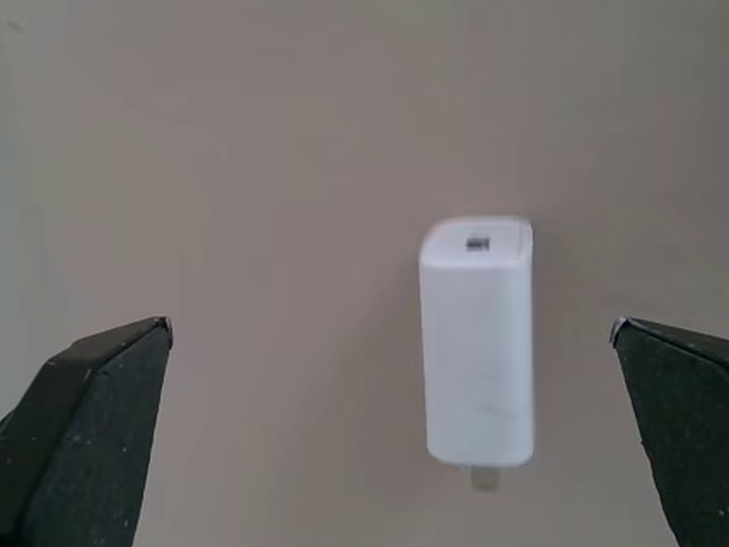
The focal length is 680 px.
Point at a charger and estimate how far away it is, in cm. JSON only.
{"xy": [477, 344], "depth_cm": 13.8}
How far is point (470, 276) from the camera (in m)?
0.13
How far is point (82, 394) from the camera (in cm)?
7.1
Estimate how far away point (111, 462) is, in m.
0.08
